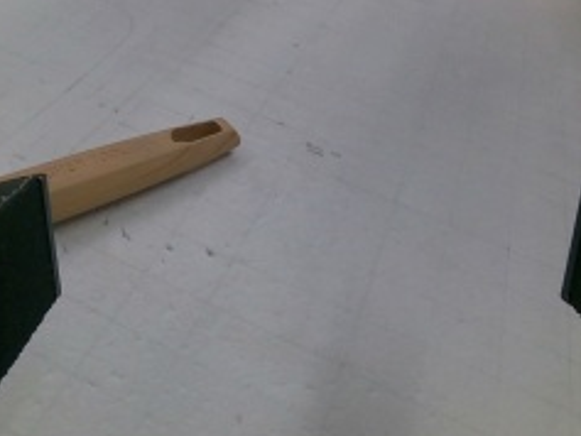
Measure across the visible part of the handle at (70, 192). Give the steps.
Physical size ≈ 2.2 cm
Opposite edges: (60, 157), (78, 216)
Size in pixels = √((78 − 60)² + (216 − 157)²) = 62 px
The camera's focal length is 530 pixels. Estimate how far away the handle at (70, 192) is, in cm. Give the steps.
Depth = focal length × physical size / size in pixels = 530 × 2.2 / 62 = 18.8 cm
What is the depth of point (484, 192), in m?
0.237
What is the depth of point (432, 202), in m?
0.228
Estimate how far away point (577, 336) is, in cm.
19.0
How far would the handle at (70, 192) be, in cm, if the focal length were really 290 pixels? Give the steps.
Depth = focal length × physical size / size in pixels = 290 × 2.2 / 62 = 10.3 cm
